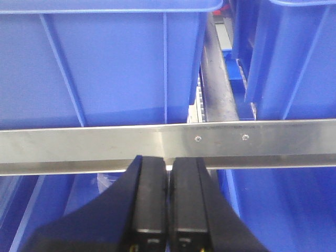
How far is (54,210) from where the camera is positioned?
76.4 cm

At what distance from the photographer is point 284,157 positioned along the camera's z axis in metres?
0.36

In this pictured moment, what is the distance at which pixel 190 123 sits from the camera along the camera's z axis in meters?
0.30

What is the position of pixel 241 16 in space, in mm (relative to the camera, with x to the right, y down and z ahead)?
(105, -129, 344)

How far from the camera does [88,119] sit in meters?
0.30

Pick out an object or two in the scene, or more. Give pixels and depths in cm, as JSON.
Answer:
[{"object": "steel rail", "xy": [236, 144], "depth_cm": 31.9}, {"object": "blue bin wall", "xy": [105, 69], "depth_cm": 25.4}]

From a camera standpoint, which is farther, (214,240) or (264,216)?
(264,216)

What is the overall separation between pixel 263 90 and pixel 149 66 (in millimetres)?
124

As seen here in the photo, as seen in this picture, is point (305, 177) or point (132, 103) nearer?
point (132, 103)

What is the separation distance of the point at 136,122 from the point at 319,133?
0.22m

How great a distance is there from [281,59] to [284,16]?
0.140ft

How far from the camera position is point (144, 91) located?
0.28 meters

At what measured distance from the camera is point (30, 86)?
265 mm

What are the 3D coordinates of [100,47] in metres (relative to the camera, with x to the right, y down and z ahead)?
(-0.056, -0.061, 0.237)

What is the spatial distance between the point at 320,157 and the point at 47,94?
1.164 feet

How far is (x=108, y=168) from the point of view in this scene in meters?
0.36

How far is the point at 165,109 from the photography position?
287mm

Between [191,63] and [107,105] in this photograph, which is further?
[107,105]
